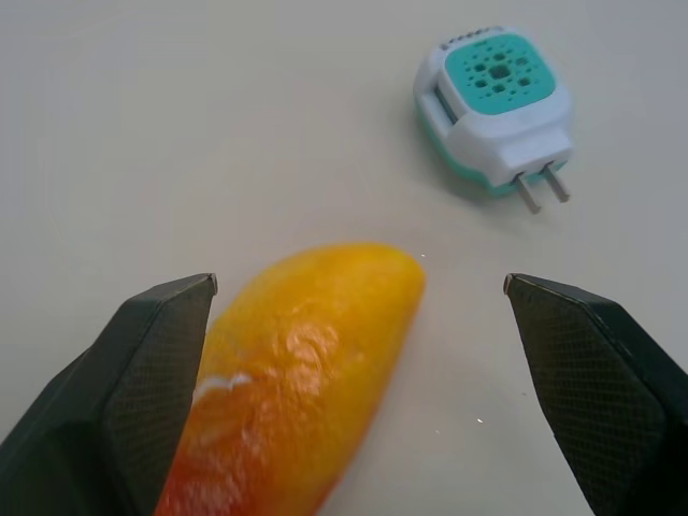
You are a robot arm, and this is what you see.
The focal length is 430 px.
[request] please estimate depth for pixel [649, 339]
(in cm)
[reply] Close to 6.6 cm.
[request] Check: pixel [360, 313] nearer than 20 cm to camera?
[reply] Yes.
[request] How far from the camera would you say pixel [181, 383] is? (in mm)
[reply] That's 79 mm.
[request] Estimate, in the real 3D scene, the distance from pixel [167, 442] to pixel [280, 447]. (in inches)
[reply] Straight line: 1.5 in.
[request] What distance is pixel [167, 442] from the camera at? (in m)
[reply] The camera is 0.071 m from pixel [167, 442].
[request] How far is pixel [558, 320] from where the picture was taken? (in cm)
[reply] Its depth is about 7.9 cm.
